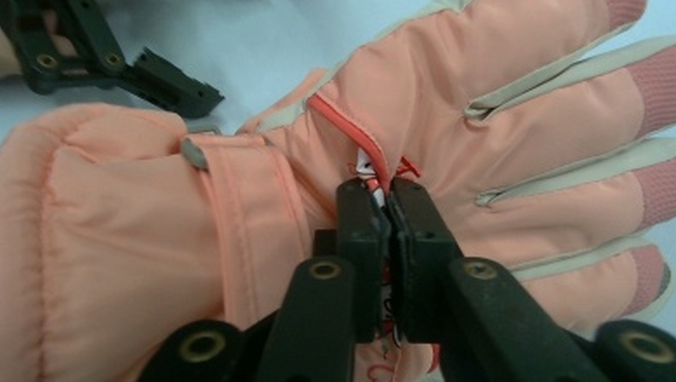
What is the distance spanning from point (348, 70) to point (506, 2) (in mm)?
50

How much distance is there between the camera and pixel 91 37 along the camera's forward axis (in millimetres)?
152

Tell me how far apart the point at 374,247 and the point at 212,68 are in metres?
0.174

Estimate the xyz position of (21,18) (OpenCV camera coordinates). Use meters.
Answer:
(-0.116, -0.064, 0.140)

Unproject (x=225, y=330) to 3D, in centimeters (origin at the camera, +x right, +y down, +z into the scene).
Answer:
(-1.7, 2.1, 5.7)

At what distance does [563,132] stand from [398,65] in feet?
0.172

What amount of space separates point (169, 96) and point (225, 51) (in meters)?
0.057

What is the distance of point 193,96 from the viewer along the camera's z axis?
172 millimetres

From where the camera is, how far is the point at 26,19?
142 mm

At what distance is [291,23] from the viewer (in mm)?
221

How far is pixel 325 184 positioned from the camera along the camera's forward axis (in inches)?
4.53

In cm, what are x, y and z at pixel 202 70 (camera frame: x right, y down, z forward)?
(-7.5, -6.7, 21.1)

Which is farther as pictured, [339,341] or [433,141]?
[433,141]

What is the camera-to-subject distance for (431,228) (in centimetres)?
7.9

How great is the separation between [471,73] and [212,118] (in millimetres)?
136

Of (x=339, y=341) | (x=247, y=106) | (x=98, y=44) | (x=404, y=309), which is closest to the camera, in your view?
(x=339, y=341)

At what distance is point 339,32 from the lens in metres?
0.217

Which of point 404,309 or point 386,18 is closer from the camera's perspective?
point 404,309

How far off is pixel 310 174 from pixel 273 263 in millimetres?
32

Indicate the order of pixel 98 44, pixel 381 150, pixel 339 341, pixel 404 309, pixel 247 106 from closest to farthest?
pixel 339 341 < pixel 404 309 < pixel 381 150 < pixel 98 44 < pixel 247 106

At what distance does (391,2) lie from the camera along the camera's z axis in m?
0.224

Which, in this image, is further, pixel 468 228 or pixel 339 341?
pixel 468 228

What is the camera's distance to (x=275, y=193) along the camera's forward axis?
0.352 feet
